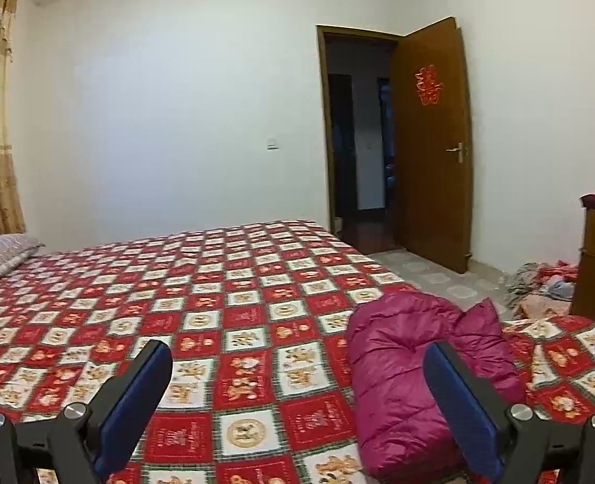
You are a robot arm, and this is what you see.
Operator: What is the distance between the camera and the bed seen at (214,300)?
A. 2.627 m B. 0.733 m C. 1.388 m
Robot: B.
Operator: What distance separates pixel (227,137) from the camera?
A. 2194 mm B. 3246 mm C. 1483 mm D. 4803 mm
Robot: A.
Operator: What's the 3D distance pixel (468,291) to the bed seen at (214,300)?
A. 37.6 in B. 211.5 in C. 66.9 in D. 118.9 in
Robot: C.
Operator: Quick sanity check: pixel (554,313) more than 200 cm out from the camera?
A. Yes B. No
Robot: B.
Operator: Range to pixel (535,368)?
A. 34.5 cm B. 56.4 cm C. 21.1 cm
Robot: A.
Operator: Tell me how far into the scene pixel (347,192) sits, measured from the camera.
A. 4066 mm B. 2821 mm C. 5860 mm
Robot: A.
